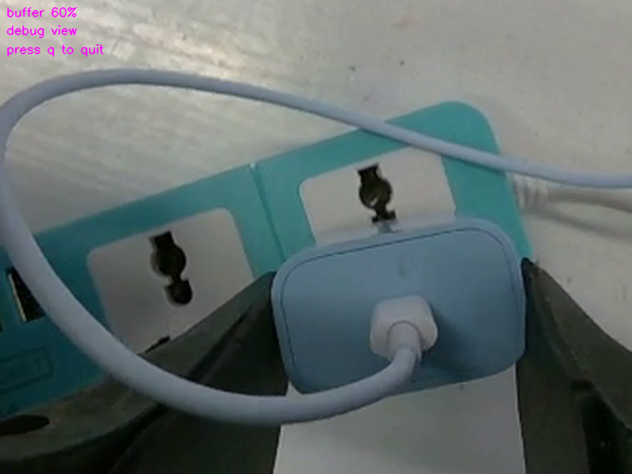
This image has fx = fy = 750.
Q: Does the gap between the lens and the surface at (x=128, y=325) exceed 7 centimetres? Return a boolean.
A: True
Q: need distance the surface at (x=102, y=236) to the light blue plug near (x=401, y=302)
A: 7.5 centimetres.
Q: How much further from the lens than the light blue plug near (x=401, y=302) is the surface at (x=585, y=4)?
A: 6.1 centimetres.
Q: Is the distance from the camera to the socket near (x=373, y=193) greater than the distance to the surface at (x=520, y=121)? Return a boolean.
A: False
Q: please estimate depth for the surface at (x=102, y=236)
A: 17.0 centimetres.
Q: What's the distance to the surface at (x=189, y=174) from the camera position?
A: 19.1 centimetres.
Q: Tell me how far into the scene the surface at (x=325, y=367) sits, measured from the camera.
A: 13.1 centimetres.
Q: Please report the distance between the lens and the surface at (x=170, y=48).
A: 19.0 centimetres.
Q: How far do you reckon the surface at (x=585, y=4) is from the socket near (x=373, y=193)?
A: 8.1 centimetres.
